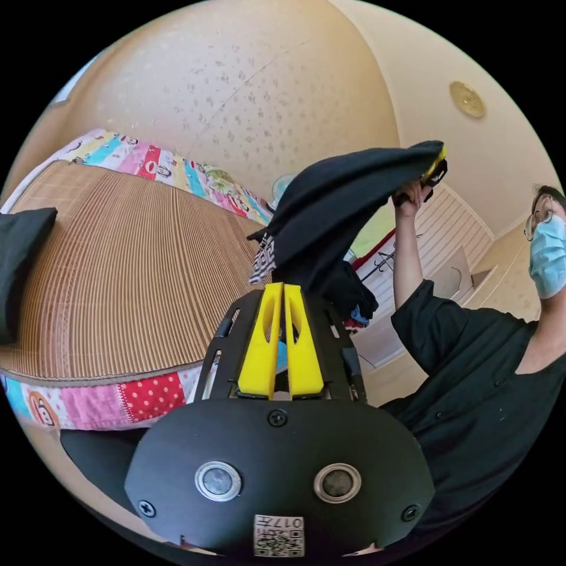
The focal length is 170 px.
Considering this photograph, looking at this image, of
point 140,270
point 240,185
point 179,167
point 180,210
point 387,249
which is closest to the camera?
point 140,270

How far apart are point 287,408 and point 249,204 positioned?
1.662m

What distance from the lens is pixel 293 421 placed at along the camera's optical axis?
0.045 m

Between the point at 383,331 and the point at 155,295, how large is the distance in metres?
2.776

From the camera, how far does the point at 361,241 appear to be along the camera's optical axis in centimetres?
243.8

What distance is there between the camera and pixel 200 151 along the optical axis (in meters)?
1.113

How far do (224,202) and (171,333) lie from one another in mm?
1096

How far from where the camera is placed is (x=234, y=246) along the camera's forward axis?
0.781m

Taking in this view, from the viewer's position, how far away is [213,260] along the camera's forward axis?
596 mm

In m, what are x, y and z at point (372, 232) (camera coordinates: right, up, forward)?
(1.368, 0.911, 2.335)

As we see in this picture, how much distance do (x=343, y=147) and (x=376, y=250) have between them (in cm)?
168.7

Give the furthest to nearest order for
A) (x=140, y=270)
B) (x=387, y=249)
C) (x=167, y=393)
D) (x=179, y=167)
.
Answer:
(x=387, y=249)
(x=179, y=167)
(x=140, y=270)
(x=167, y=393)

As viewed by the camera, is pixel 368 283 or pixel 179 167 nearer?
pixel 179 167

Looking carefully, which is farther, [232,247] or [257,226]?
[257,226]

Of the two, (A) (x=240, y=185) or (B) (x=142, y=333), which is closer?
(B) (x=142, y=333)

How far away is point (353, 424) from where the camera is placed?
4.3cm

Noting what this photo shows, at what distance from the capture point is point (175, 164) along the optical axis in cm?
89.7

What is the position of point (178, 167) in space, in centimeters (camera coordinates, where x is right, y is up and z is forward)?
(-81.6, 93.6, 89.7)

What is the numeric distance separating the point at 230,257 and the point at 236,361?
2.271ft

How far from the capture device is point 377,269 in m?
2.543

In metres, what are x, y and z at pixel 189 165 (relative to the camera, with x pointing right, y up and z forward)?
(-0.827, 1.068, 1.049)

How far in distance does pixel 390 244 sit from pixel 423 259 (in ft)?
2.006

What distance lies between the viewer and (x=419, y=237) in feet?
7.054
